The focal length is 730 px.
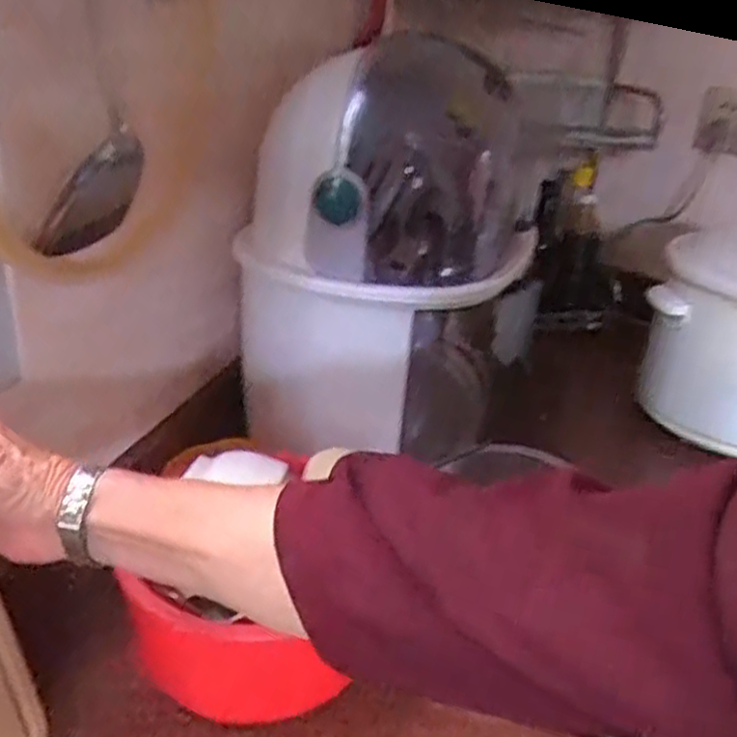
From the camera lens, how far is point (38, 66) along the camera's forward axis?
52.2 centimetres

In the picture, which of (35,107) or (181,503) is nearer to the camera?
(181,503)

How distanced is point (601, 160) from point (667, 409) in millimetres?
402

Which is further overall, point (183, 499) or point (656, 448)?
point (656, 448)

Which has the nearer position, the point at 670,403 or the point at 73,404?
the point at 73,404

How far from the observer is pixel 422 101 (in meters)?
0.795

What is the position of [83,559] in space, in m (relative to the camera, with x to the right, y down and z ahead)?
(-0.149, 0.100, 0.380)

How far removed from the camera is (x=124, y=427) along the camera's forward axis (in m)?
0.615

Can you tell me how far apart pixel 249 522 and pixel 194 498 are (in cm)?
3.6

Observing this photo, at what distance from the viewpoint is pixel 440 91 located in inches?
30.66

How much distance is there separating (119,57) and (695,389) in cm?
67.8

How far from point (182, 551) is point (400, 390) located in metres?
0.333

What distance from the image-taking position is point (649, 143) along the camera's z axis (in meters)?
1.033

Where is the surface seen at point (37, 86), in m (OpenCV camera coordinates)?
(-0.241, -0.205, 0.530)

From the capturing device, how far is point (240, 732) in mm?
507

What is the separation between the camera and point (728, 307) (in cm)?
78.7

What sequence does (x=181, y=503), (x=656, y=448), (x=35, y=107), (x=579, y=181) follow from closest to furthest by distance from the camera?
(x=181, y=503) < (x=35, y=107) < (x=656, y=448) < (x=579, y=181)

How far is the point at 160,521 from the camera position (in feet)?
1.191

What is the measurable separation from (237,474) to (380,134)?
12.32 inches

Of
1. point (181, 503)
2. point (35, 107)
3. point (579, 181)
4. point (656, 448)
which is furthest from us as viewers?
point (579, 181)

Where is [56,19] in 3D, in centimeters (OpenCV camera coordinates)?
(-21.5, -24.0, 50.2)

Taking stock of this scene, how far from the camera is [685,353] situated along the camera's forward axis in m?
0.824

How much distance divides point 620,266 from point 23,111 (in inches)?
40.04
